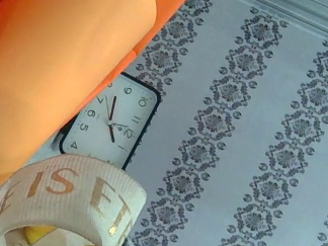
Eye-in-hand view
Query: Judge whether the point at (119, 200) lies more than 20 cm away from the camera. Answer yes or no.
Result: No.
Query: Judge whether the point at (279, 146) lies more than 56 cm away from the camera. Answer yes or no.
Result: Yes.
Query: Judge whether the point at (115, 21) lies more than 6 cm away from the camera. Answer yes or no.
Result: Yes.
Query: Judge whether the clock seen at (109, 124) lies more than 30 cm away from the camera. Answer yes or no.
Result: Yes.
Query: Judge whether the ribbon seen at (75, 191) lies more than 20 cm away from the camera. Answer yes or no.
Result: No.
